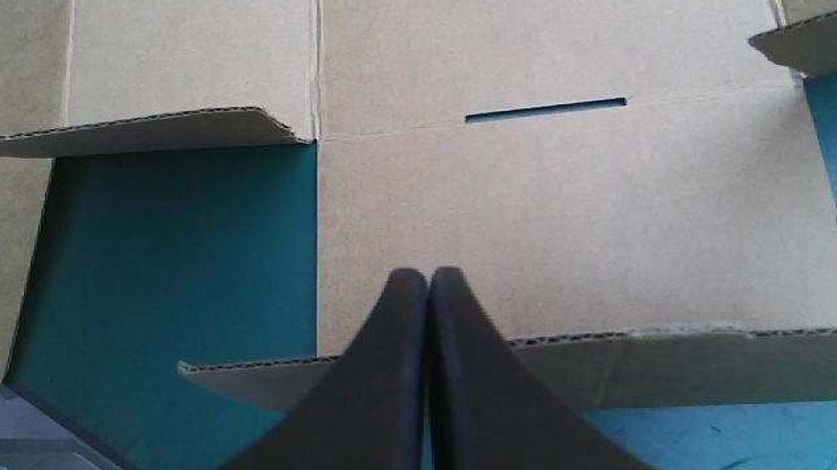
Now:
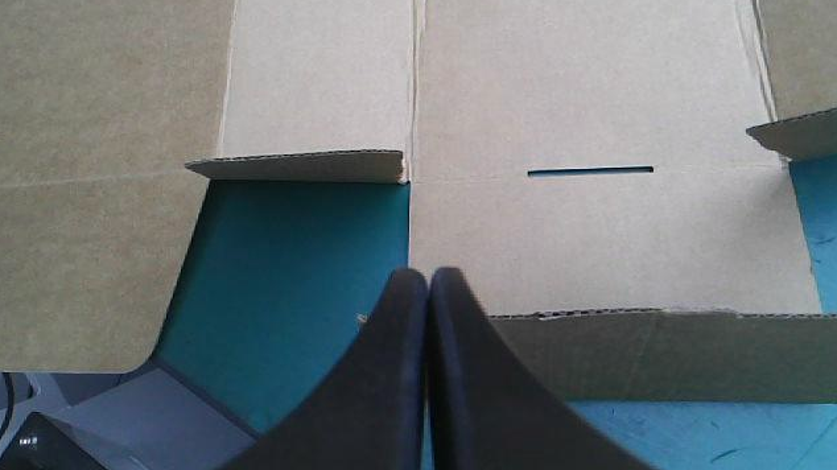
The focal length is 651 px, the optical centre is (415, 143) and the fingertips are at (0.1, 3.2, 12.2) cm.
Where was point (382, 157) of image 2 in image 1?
[254, 116]
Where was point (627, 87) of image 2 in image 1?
out of view
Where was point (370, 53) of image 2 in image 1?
out of view
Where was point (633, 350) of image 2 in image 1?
[594, 374]
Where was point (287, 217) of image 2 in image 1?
[161, 196]
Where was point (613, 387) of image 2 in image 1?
[580, 397]
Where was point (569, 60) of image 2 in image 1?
out of view
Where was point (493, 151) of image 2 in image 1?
[420, 92]
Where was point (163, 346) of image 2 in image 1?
[18, 368]
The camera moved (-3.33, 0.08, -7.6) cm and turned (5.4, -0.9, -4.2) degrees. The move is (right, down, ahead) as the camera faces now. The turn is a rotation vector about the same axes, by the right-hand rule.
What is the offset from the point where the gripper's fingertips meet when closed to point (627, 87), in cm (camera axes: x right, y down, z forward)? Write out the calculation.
In image 1: out of view, so can't triangulate
Depth ≈ 33.4 cm
Right of the camera = (x − centre x) × depth ÷ focal length = (627 − 415) × 33.4 ÷ 651 = 10.9 cm
Down from the camera = (y − centre y) × depth ÷ focal length = (87 − 143) × 33.4 ÷ 651 = -2.9 cm
Offset = (right, down, depth) − fingertips = (10.9, -2.9, 33.4) − (0.1, 3.2, 12.2) = (10.8, -6.1, 21.2) cm
Between the fingers? no
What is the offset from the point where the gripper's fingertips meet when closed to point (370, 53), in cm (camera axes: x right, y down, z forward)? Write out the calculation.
In image 1: out of view, so can't triangulate
Depth ≈ 36.1 cm
Right of the camera = (x − centre x) × depth ÷ focal length = (370 − 415) × 36.1 ÷ 651 = -2.5 cm
Down from the camera = (y − centre y) × depth ÷ focal length = (53 − 143) × 36.1 ÷ 651 = -5.0 cm
Offset = (right, down, depth) − fingertips = (-2.5, -5.0, 36.1) − (0.1, 3.2, 12.2) = (-2.6, -8.2, 23.9) cm
Between the fingers? no
